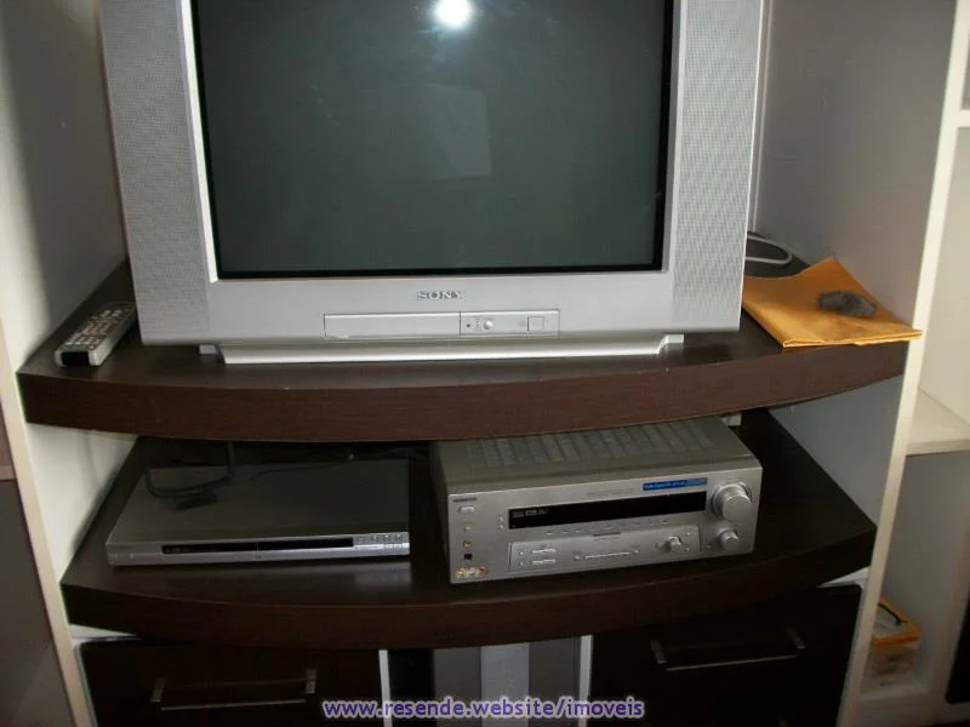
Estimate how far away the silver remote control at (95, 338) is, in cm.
122.6
